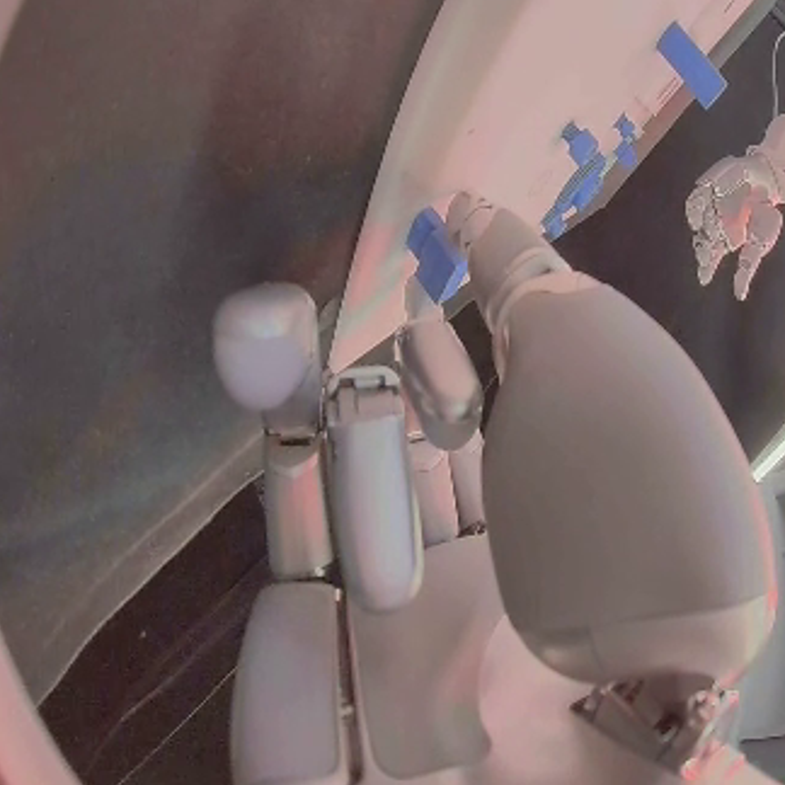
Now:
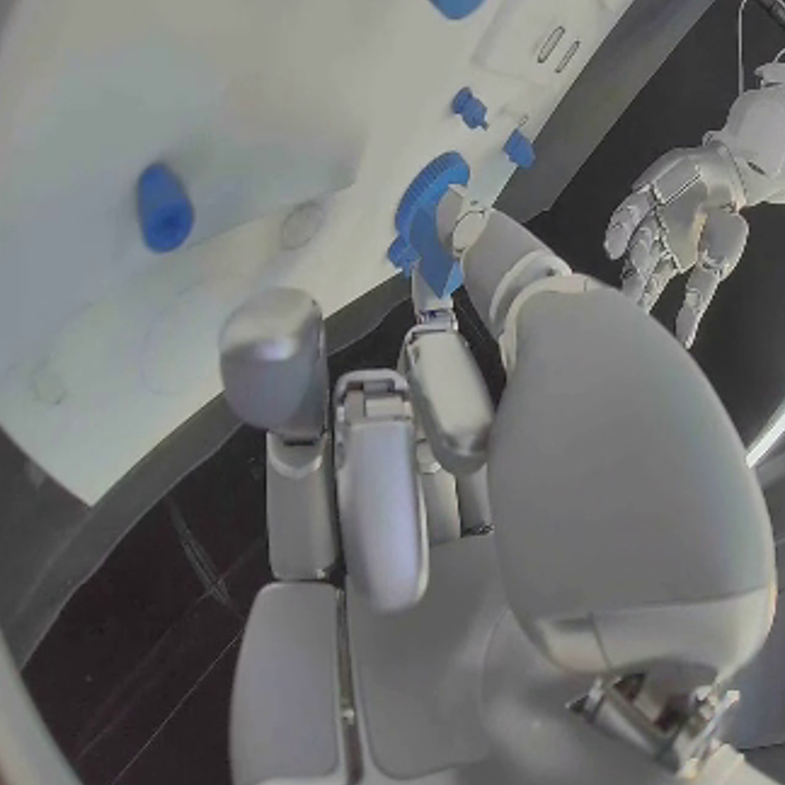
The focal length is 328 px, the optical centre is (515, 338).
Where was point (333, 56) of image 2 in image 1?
[621, 94]
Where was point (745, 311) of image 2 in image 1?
[772, 309]
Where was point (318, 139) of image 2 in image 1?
[593, 132]
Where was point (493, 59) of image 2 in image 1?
[644, 98]
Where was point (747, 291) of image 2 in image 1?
[774, 291]
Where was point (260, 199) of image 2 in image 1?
[567, 157]
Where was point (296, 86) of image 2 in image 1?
[609, 104]
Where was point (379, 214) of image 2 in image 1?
[556, 187]
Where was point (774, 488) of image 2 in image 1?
out of view
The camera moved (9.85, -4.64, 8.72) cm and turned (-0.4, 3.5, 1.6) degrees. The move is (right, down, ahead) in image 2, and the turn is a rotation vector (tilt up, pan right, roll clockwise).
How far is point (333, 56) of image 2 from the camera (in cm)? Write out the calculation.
Match in image 1: (621, 94)
Lens distortion: too large to triangulate
Estimated depth ≈ 7.2 cm
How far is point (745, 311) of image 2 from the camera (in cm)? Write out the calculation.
Match in image 1: (772, 309)
Lens distortion: too large to triangulate
Estimated depth ≈ 97.9 cm
